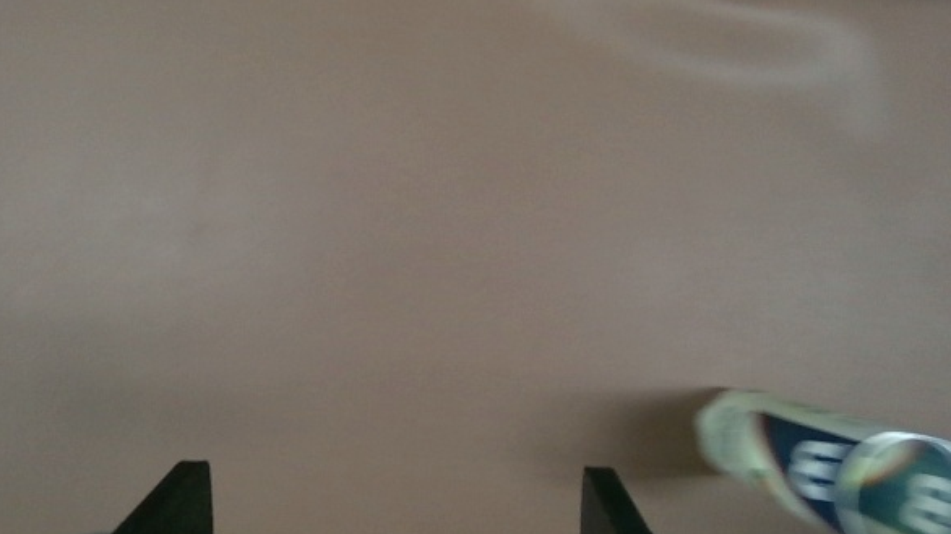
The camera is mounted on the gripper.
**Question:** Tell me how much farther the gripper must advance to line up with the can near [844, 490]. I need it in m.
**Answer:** 0.175 metres.

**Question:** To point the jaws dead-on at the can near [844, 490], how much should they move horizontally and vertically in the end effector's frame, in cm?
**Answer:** 23.6 centimetres right; 7.9 centimetres down.

